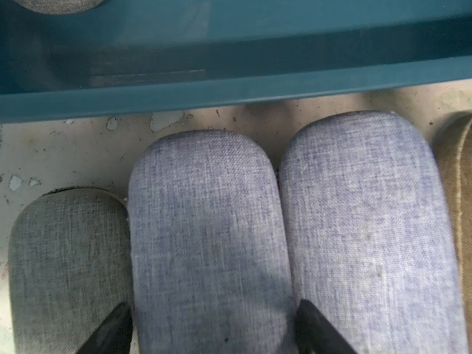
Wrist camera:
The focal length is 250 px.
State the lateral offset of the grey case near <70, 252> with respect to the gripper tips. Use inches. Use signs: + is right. -2.6
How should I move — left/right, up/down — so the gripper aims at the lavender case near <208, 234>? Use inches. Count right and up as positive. (-0.1, 1.0)
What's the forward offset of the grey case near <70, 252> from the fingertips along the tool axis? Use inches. 0.9
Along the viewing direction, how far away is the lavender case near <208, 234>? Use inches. 3.5
